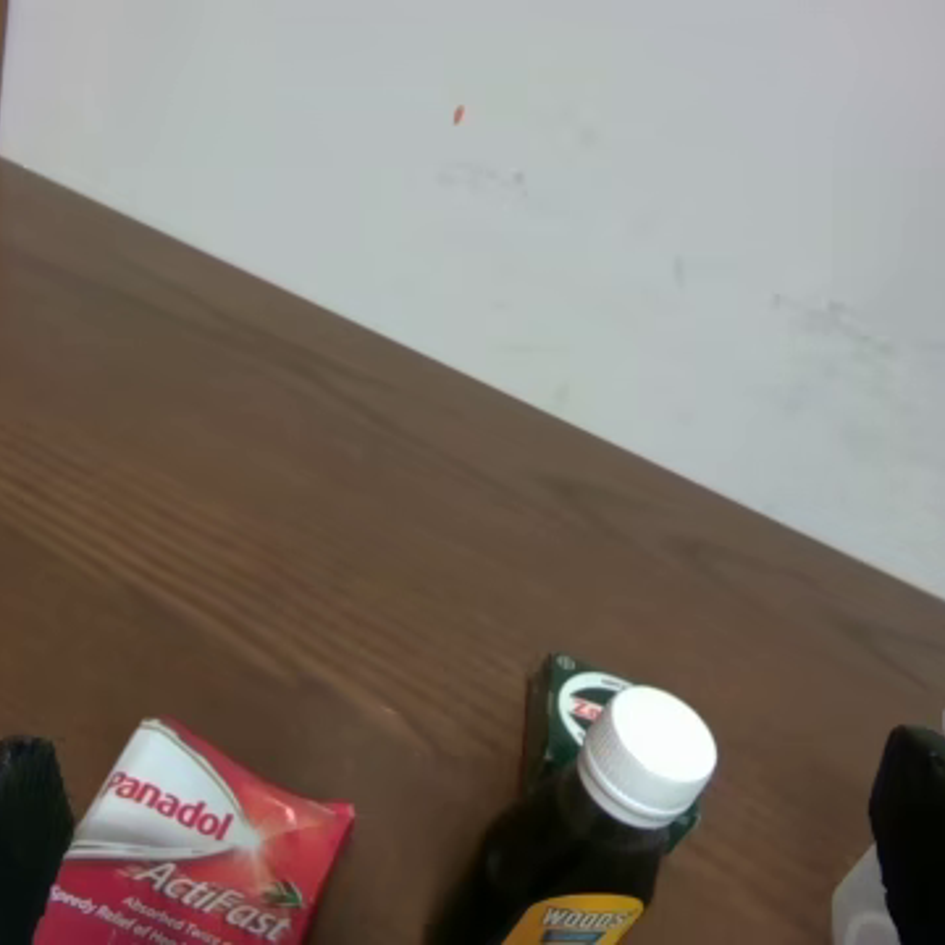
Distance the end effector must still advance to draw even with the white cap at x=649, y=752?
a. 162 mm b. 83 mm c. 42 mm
b
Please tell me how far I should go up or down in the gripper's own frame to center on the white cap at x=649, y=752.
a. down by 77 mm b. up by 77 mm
a
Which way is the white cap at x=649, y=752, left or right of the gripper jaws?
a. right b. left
a
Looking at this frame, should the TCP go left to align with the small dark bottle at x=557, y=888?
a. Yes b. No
b
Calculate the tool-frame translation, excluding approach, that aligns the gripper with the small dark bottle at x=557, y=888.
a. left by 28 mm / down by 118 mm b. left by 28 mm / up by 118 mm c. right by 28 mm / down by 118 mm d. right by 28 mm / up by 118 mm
c
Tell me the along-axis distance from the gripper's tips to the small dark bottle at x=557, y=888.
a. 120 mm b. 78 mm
b
